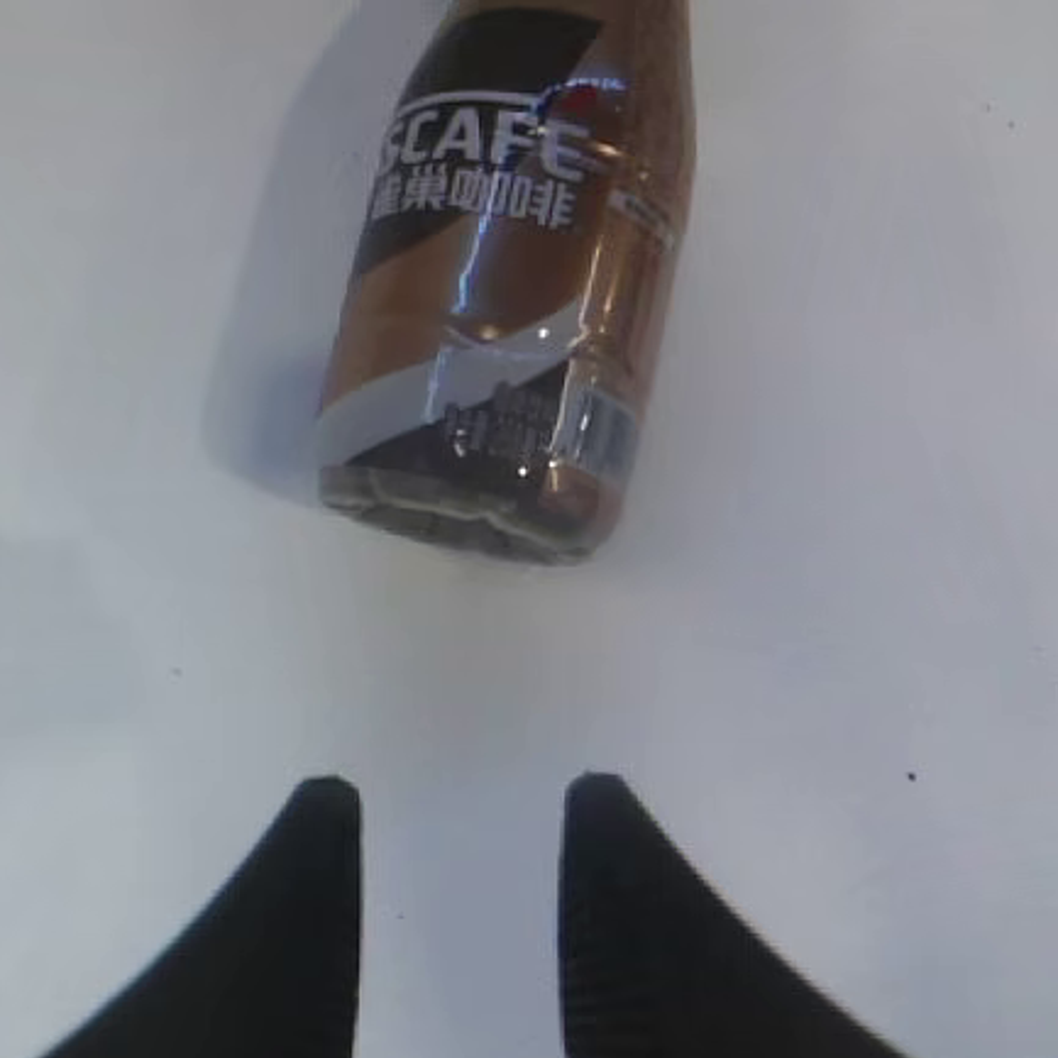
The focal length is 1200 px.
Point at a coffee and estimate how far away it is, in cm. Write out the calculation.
Location: (499, 269)
Opposite edges: (362, 230), (668, 295)
Size in the image = sqrt((668 - 362)^2 + (295 - 230)^2) = 313 px
Real size: about 5.5 cm
Depth = focal length * real size / size in the image = 1200 * 5.5 / 313 = 21.1 cm
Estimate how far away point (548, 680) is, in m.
0.252
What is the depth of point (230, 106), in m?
0.249
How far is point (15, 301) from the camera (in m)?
0.242
